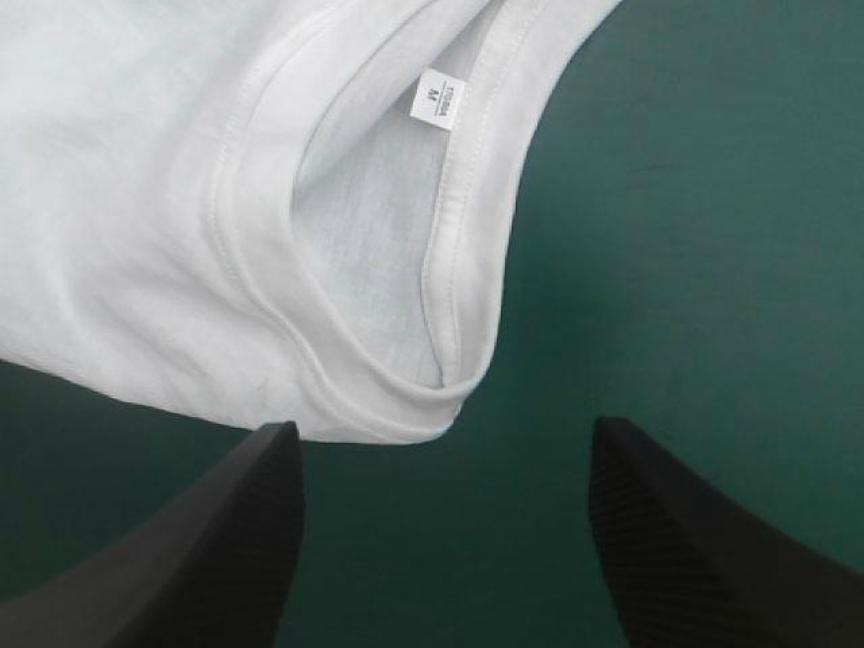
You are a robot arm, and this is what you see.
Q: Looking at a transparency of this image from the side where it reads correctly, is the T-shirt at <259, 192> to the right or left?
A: left
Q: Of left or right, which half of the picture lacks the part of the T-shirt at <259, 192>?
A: right
